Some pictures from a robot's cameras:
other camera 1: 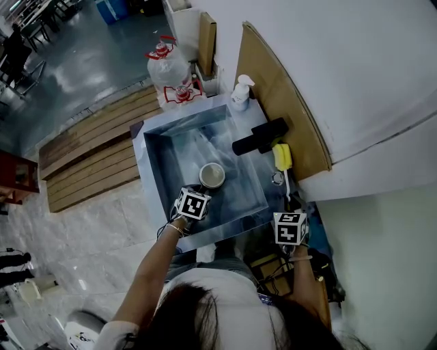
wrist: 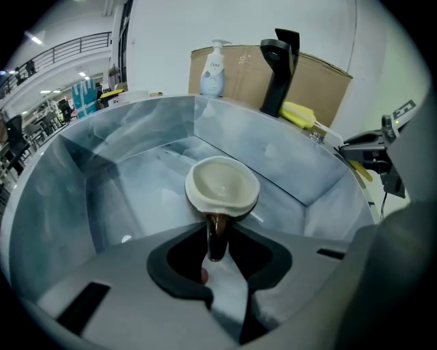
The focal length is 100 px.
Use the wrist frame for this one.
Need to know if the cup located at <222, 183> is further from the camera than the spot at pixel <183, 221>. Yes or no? yes
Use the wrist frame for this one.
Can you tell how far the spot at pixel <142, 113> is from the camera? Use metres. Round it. 0.18 metres
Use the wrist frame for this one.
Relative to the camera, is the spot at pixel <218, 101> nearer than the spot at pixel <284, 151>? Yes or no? no
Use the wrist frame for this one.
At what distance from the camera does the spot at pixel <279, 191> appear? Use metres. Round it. 0.22 metres
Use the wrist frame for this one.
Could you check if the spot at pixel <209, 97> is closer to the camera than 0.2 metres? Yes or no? no
